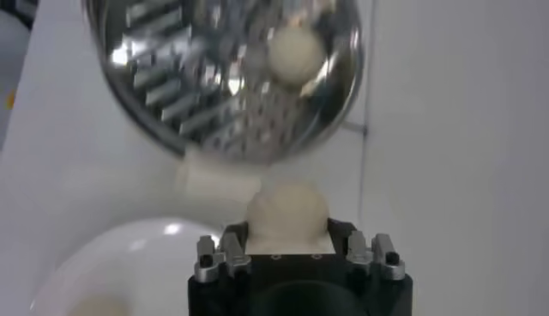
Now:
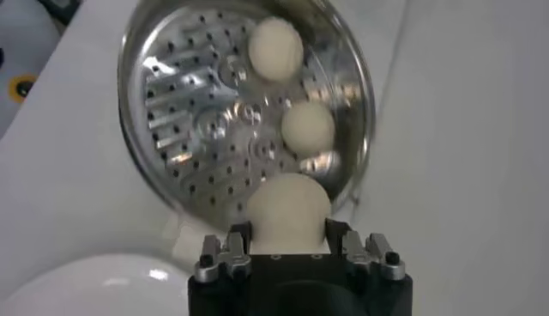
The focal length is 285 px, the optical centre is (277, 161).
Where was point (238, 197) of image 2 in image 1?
[241, 137]
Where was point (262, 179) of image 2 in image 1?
[260, 117]
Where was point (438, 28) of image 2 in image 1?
out of view
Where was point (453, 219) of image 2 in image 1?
[464, 120]
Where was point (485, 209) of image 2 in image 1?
[496, 99]
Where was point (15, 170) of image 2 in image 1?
[28, 161]
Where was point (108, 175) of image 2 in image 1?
[116, 150]
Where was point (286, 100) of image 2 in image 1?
[270, 30]
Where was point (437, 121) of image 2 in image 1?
[433, 28]
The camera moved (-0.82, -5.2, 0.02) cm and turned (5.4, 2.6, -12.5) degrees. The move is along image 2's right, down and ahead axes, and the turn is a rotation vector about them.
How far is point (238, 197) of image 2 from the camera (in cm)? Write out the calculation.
Match in image 1: (241, 137)
Lens distortion: small
Corrected for the turn = (241, 137) rotated by (-5.4, -2.6, 12.5) degrees = (231, 155)
Disparity in y = 155 − 197 = -42 px
Pixels from centre = 155 − 161 = -6 px
Depth = (focal length × move down − pixels from centre × move ahead) / disparity = (285 × (-5.2) − (-6) × 0.02) / (-42) = (-1482 − (-0.12)) / (-42) = -1481.88 / (-42) = 35.3 cm
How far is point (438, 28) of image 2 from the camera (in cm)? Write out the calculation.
Match in image 1: out of view, so can't triangulate
Depth ≈ 64.3 cm
